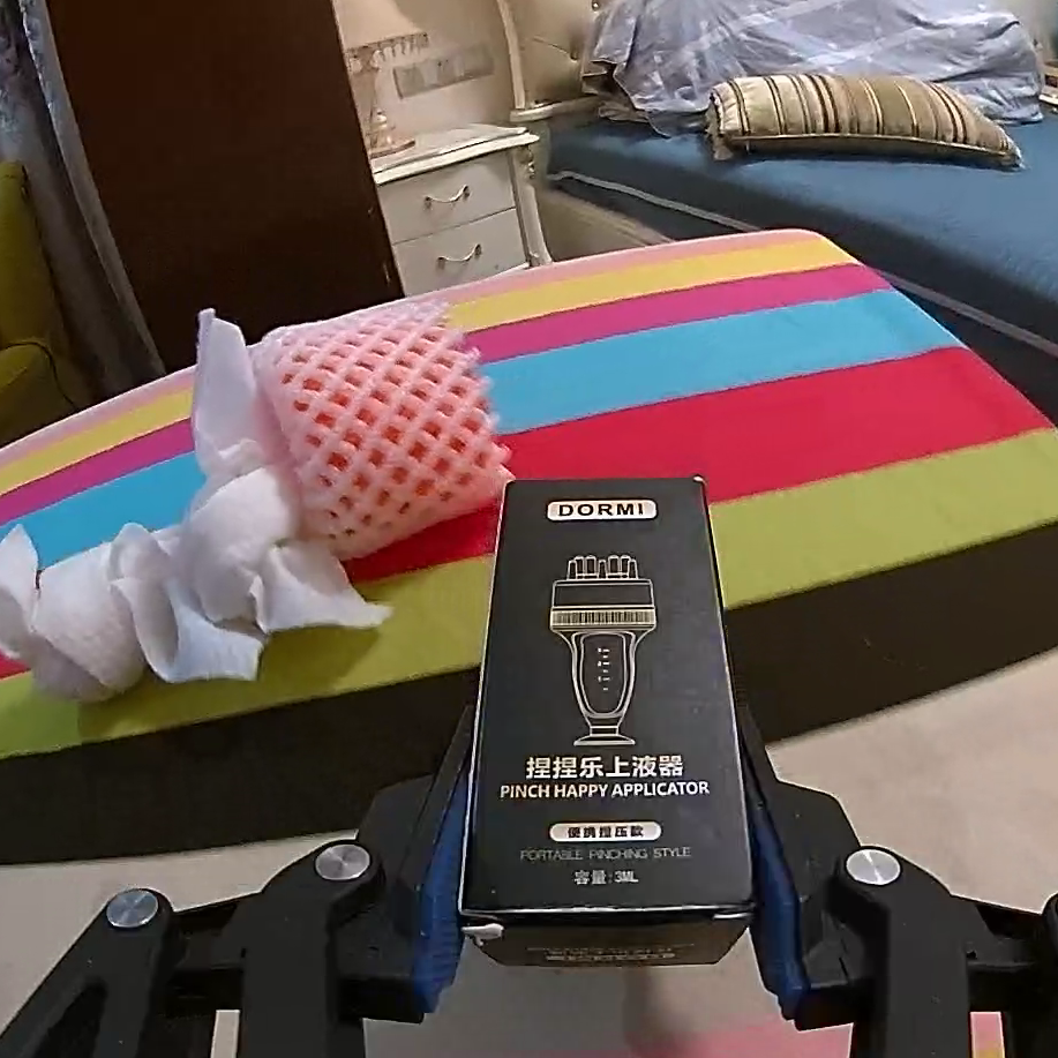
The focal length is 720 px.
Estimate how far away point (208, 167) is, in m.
0.536
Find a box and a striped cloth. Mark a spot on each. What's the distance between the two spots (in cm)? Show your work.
Box: at (608, 849), depth ≈ 8.8 cm
Striped cloth: at (967, 646), depth ≈ 17.1 cm
Offset across the image ≈ 9.7 cm
Depth offset = 17.1 - 8.8 = 8.3 cm
Distance = sqrt(offset across the image^2 + depth offset^2) = sqrt(9.7^2 + 8.3^2) = 12.8 cm
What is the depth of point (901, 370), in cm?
27.3
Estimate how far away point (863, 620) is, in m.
0.184
